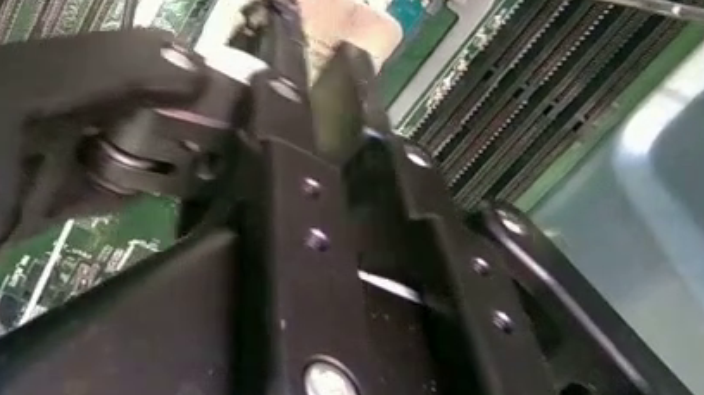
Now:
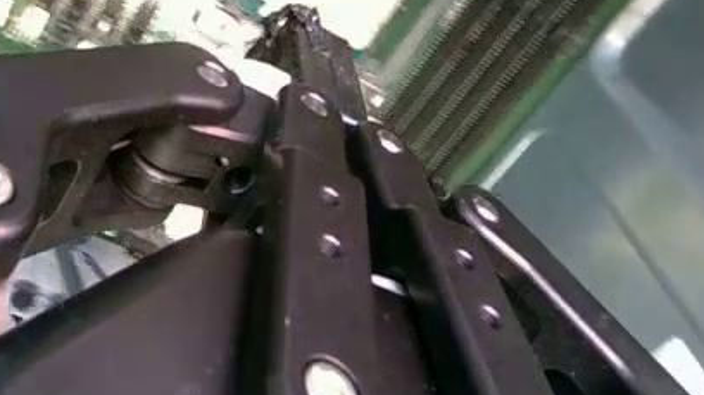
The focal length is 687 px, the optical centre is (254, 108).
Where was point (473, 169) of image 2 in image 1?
hidden
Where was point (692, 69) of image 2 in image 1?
out of view
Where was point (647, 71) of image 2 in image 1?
[685, 177]
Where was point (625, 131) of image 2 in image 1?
[655, 258]
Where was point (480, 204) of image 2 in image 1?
on the gripper
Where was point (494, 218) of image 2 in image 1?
on the gripper
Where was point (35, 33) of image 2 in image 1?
out of view
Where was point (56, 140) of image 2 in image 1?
on the gripper
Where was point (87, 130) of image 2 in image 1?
on the gripper
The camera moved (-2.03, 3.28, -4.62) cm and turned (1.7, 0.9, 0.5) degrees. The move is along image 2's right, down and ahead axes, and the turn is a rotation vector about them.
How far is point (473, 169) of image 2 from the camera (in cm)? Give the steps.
Same point in image 1: hidden, so can't triangulate
Estimated depth ≈ 26.1 cm
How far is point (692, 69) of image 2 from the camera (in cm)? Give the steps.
Same point in image 1: out of view, so can't triangulate
Estimated depth ≈ 19.9 cm
